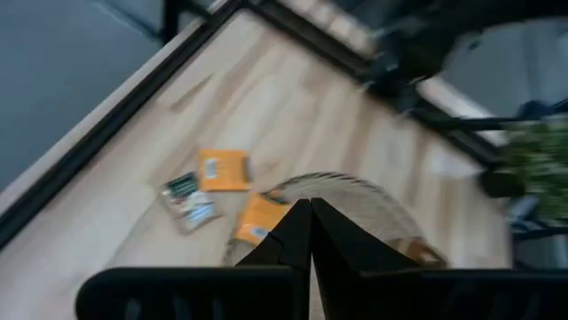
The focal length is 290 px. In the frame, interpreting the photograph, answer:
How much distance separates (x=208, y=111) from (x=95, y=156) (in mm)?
171

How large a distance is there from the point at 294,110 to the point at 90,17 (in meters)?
1.48

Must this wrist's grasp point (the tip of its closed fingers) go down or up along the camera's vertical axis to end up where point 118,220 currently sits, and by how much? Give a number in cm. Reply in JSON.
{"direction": "down", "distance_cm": 5.2}

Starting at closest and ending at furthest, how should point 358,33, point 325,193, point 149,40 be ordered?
point 325,193 < point 358,33 < point 149,40

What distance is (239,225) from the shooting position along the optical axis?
0.40 m

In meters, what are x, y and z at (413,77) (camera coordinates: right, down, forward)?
(0.257, -0.171, 0.577)

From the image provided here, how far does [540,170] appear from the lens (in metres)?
0.49

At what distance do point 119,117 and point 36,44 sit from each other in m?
1.33

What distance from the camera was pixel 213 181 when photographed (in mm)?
410

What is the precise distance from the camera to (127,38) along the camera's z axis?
1.46 m

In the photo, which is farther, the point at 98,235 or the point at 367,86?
the point at 367,86

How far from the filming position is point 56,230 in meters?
0.32

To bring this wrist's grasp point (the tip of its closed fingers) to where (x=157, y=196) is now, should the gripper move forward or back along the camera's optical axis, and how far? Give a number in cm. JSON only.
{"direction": "forward", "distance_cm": 27.0}

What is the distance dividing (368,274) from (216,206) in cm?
36.7

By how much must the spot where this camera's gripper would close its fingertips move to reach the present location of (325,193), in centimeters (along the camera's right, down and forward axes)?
(5.5, 3.1, 36.6)

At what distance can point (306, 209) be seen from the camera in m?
0.09

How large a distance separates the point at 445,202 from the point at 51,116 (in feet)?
4.71

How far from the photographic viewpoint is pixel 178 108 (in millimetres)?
448

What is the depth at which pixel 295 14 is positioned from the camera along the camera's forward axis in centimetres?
63.6

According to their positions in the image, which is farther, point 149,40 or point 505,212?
point 149,40

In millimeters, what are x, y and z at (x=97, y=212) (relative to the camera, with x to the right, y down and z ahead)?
(-228, 61, 345)

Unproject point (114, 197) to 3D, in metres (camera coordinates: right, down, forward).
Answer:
(-0.215, 0.044, 0.360)

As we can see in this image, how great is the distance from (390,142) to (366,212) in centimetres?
17.8

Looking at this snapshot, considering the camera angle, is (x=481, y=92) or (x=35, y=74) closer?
(x=35, y=74)

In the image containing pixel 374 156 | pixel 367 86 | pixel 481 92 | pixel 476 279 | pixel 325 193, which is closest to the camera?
pixel 476 279

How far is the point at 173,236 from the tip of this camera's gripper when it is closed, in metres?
0.31

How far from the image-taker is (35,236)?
31.4 centimetres
